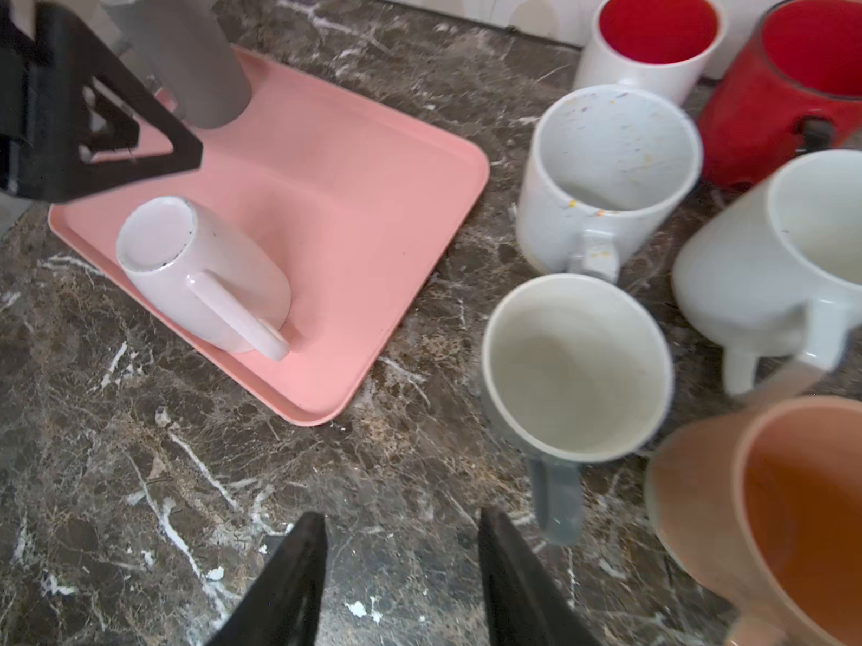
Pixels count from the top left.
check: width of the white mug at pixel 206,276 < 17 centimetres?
Yes.
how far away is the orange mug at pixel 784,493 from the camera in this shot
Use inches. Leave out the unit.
8.4
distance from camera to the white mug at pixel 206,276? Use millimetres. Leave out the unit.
222
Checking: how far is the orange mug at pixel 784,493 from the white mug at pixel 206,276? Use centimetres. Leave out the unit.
36.4
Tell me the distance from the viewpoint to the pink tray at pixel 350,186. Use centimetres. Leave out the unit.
34.1
